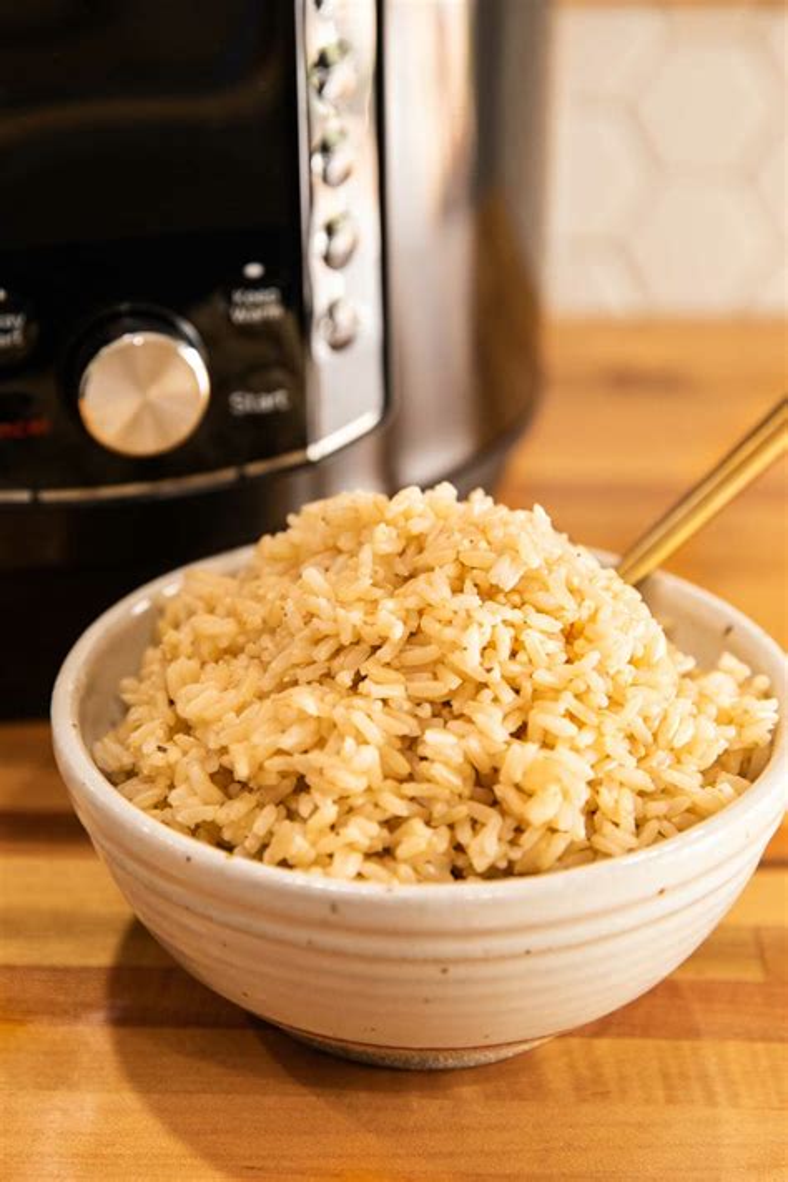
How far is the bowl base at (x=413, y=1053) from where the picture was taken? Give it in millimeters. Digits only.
485
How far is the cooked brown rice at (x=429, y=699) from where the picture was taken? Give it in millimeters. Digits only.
489
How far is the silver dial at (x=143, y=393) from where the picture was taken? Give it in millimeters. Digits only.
575
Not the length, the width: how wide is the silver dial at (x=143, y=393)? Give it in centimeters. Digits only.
3.3
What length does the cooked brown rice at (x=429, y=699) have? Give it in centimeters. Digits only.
13.6
